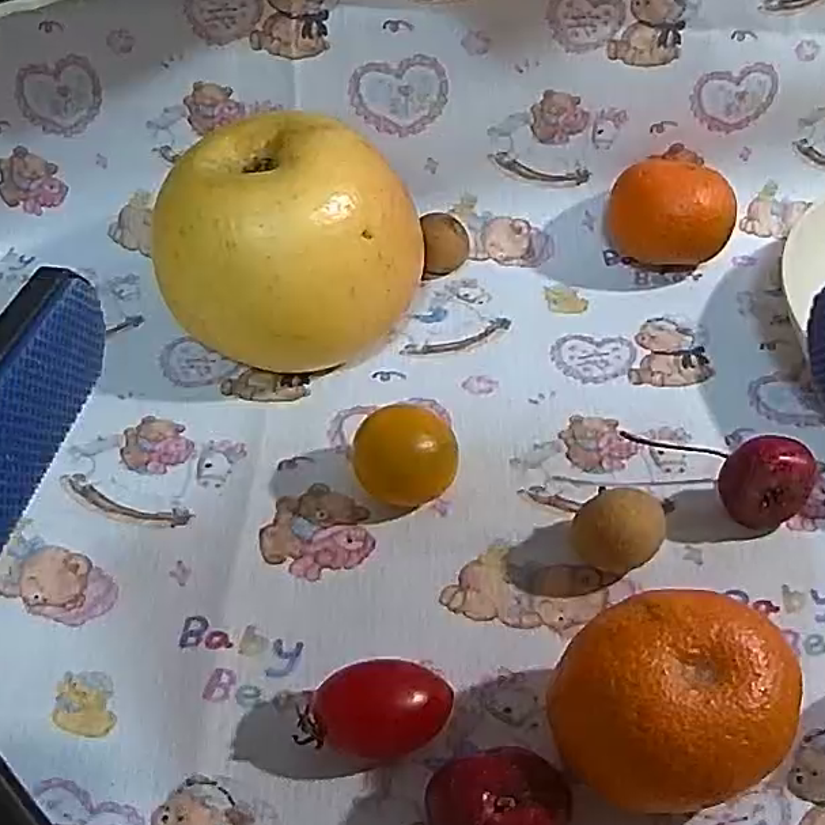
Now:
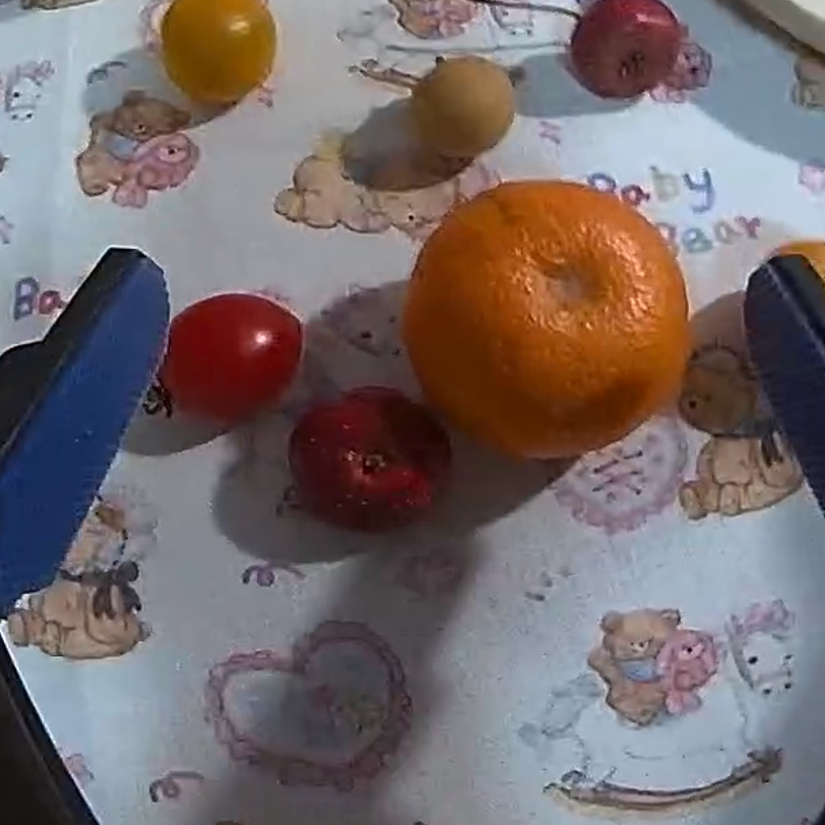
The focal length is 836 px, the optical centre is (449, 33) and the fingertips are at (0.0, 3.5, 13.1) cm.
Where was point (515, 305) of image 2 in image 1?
[651, 683]
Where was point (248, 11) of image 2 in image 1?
[434, 433]
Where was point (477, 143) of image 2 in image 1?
[628, 562]
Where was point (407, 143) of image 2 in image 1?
[565, 558]
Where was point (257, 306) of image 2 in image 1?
[414, 672]
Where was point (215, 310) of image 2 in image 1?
[373, 671]
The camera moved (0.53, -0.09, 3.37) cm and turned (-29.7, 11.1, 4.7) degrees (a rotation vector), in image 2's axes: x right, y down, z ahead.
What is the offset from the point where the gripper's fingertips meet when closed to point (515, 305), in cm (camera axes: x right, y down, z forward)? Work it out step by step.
In image 1: (651, 683)
Lens distortion: too large to triangulate
Depth by eye: about 12.4 cm
Right of the camera: about 1.0 cm
Down from the camera: about 4.2 cm
From the fingertips = (right, down, depth) - fingertips = (1.0, 4.2, 12.4) - (0.0, 3.5, 13.1) = (1.0, 0.7, -0.7) cm
If I closed now, would that point be between the fingertips? yes
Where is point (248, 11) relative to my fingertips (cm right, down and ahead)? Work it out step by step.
In image 1: (434, 433)
Lens distortion: too large to triangulate
Depth by eye: about 19.0 cm
Right of the camera = (x - centre x) * depth / focal length = (248 - 449) * 19.0 / 836 = -4.6 cm
Down from the camera = (y - centre y) * depth / focal length = (11 - 33) * 19.0 / 836 = -0.5 cm
From the fingertips = (right, down, depth) - fingertips = (-4.6, -0.5, 19.0) - (0.0, 3.5, 13.1) = (-4.6, -4.0, 5.9) cm
If I closed now, would that point be between the fingertips? no
